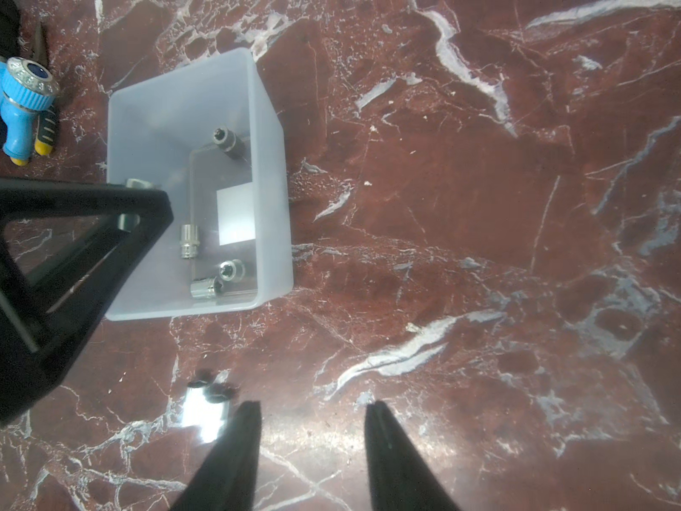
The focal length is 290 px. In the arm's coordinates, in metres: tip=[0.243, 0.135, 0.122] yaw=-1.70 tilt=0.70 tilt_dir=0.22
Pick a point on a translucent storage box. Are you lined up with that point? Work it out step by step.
Translucent storage box: at (203, 103)
Going straight down, the gripper lands at: (356, 360)
Offset right in the picture ≈ -0.100 m
Offset up in the picture ≈ 0.170 m
Picture right, in the arm's axes = (cos(yaw), sin(yaw)) = (cos(-1.70), sin(-1.70)) = (-0.129, -0.992)
Picture up, in the arm's axes = (-sin(yaw), cos(yaw)) = (0.992, -0.129)
Move = offset right × picture right + offset up × picture up = -0.100 × (-0.129, -0.992) + 0.170 × (0.992, -0.129) = (0.182, 0.077) m
Goal = tip + move = (0.243, 0.135) + (0.182, 0.077) = (0.425, 0.212) m
Length of the move = √(0.182² + 0.077²) = 0.198 m
Lined up (within 0.02 m)? 0.198 ≥ 0.02, so no
